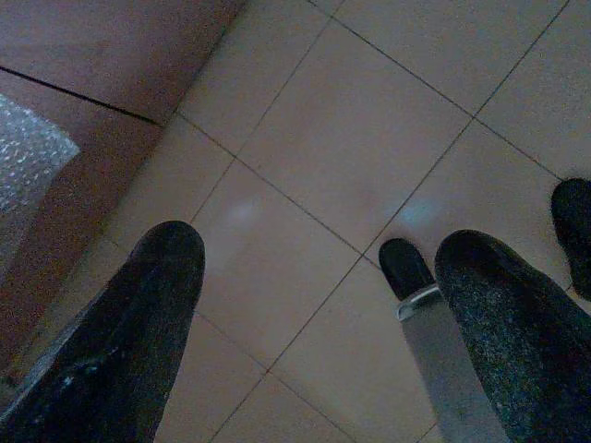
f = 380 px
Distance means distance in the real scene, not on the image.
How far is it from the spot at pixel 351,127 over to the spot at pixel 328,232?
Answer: approximately 0.189 m
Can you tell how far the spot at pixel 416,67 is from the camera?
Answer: approximately 0.611 m
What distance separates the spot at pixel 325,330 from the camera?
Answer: approximately 0.702 m
